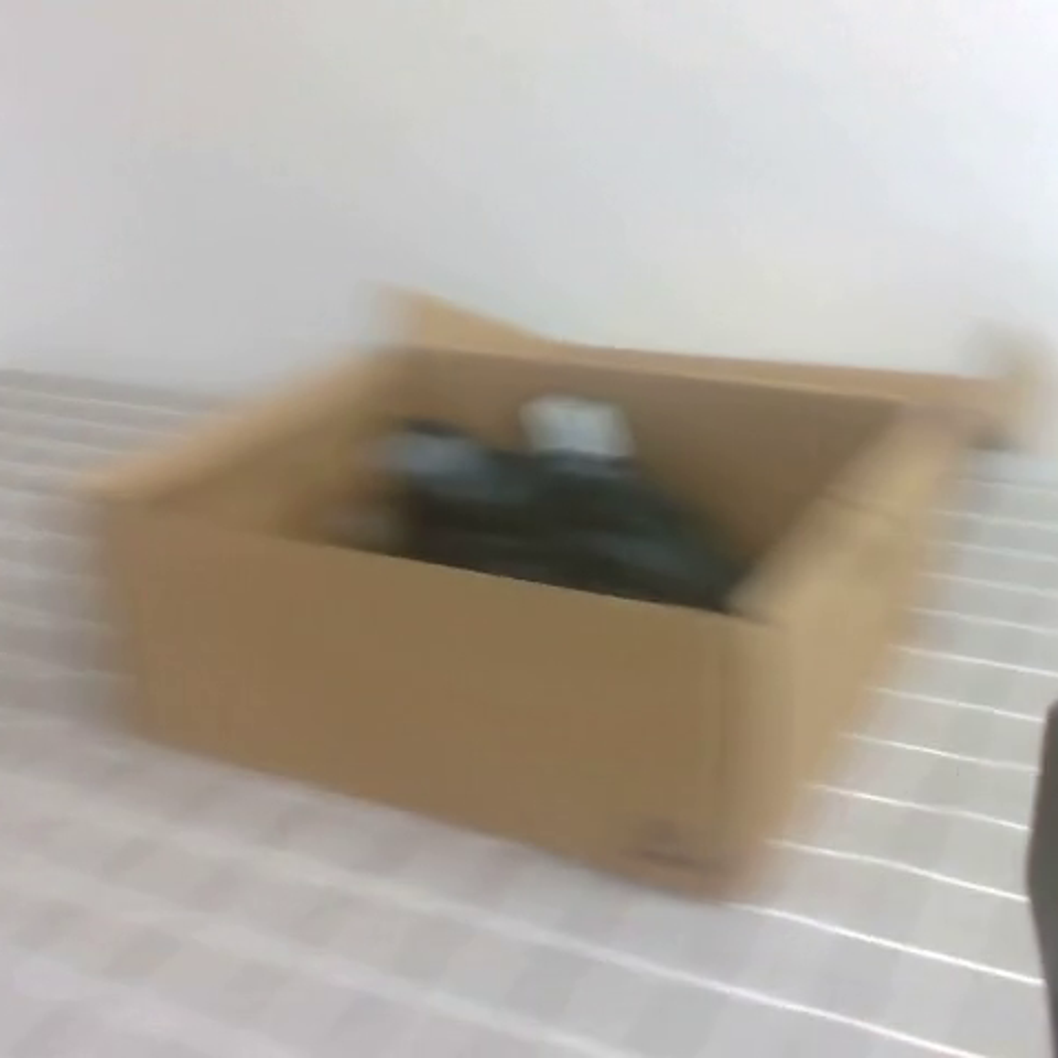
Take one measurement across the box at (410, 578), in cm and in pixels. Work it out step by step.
True span ≈ 34.7 cm
Endpoints: (98, 544), (904, 633)
Apparent span = sqrt((904 - 98)^2 + (633 - 544)^2) = 811 px
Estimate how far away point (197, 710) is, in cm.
58.5
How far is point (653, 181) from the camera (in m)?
0.843
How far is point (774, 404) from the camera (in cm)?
63.4
